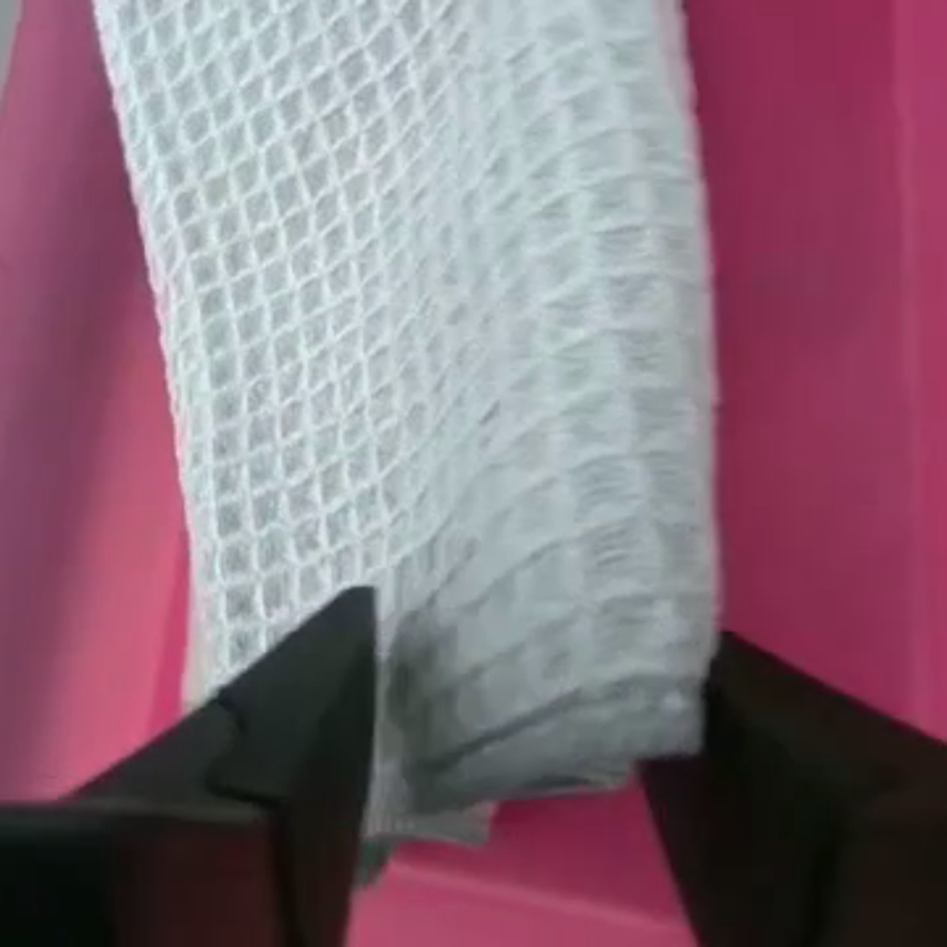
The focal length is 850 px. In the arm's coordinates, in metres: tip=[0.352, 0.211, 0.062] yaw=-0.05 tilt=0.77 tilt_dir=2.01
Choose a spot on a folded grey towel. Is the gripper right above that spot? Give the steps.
Folded grey towel: pixel (443, 343)
Where the gripper would land: (500, 630)
Gap right in the image ≈ -0.004 m
Gap up in the image ≈ 0.037 m
Image right, in the arm's axes = (cos(yaw), sin(yaw)) = (cos(-0.05), sin(-0.05)) = (0.999, -0.050)
Image up, in the arm's axes = (-sin(yaw), cos(yaw)) = (0.050, 0.999)
Move = gap right × image right + gap up × image up = -0.004 × (0.999, -0.050) + 0.037 × (0.050, 0.999) = (-0.002, 0.037) m
Target = tip + move = (0.352, 0.211) + (-0.002, 0.037) = (0.350, 0.248) m
Distance to move = √((-0.002)² + 0.037²) = 0.037 m
Lined up (within 0.02 m)? 0.037 ≥ 0.02, so no
